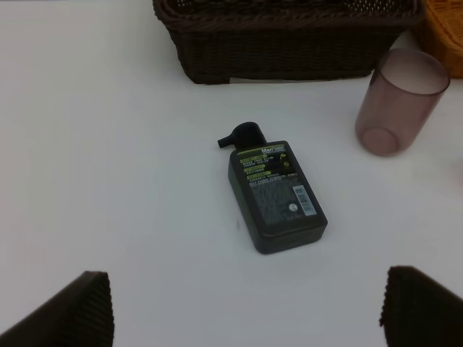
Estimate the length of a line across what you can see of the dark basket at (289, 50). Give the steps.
Real size ≈ 24.6 cm
Edges: (173, 42), (393, 42)
Size in pixels = 393 - 173 = 220 px
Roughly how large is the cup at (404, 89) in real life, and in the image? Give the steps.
Real size ≈ 11.2 cm
Edges: (366, 149), (427, 54)
Size in pixels = sqrt((427 - 366)^2 + (149 - 54)^2) = 113 px
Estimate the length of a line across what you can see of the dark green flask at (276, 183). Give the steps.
Real size ≈ 6.7 cm
Edges: (237, 199), (303, 173)
Size in pixels = sqrt((303 - 237)^2 + (199 - 173)^2) = 71 px
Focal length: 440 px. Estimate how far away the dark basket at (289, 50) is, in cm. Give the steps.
Distance from the camera = focal length * real size / size in pixels = 440 * 24.6 / 220 = 49.2 cm
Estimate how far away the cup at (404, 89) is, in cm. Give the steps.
Distance from the camera = focal length * real size / size in pixels = 440 * 11.2 / 113 = 43.6 cm
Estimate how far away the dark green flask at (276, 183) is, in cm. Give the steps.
Distance from the camera = focal length * real size / size in pixels = 440 * 6.7 / 71 = 41.5 cm
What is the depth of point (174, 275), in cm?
38.3
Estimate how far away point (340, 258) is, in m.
0.403
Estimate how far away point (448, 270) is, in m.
0.402
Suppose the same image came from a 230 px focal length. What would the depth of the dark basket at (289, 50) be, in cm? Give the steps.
Distance from the camera = focal length * real size / size in pixels = 230 * 24.6 / 220 = 25.7 cm
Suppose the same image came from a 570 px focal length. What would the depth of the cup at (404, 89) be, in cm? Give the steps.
Distance from the camera = focal length * real size / size in pixels = 570 * 11.2 / 113 = 56.5 cm
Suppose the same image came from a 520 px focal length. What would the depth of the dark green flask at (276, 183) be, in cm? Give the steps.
Distance from the camera = focal length * real size / size in pixels = 520 * 6.7 / 71 = 49.1 cm
